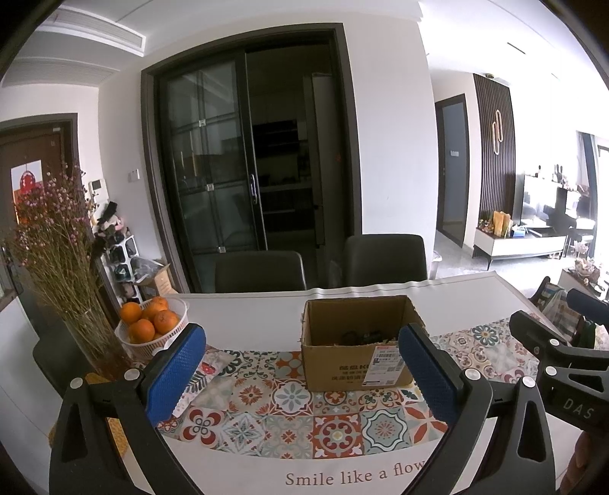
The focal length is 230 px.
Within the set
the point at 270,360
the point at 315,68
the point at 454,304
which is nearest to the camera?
the point at 270,360

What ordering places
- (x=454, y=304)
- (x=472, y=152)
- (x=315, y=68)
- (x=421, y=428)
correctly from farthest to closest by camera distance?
1. (x=472, y=152)
2. (x=315, y=68)
3. (x=454, y=304)
4. (x=421, y=428)

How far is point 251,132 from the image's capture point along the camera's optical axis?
1448mm

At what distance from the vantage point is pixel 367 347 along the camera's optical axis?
0.38 meters

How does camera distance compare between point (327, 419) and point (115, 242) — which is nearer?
point (327, 419)

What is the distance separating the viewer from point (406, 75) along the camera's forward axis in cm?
112.2

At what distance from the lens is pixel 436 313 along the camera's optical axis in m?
0.63

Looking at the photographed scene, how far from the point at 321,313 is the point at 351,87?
1.44 m

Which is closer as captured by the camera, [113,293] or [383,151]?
[383,151]

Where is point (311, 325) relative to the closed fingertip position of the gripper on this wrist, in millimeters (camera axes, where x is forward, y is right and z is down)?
(416, 23, 125)

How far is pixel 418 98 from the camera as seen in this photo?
1.19 metres

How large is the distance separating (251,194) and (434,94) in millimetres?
3328

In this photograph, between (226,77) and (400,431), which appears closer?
(400,431)

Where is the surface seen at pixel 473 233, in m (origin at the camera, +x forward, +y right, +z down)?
(2.404, 2.206, -0.331)

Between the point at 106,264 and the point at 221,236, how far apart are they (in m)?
1.14

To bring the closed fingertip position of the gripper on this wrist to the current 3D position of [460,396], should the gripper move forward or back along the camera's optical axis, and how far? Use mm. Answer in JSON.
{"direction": "back", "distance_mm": 73}

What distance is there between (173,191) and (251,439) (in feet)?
5.96

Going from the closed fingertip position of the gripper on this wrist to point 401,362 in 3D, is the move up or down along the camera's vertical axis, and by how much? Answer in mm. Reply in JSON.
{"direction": "down", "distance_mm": 164}

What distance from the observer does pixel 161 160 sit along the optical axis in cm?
150.8

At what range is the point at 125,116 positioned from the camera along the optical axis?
4.033 ft

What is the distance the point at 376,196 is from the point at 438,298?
38.69 inches

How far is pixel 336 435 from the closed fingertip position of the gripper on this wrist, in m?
0.38

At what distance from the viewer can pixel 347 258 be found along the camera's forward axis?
1.01 meters

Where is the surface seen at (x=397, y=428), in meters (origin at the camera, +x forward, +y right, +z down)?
(0.338, 0.186, 0.328)

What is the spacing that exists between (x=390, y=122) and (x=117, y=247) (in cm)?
228.6

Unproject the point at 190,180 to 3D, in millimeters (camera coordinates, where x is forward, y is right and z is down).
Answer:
(1604, -862, -611)

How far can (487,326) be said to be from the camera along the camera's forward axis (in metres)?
0.52
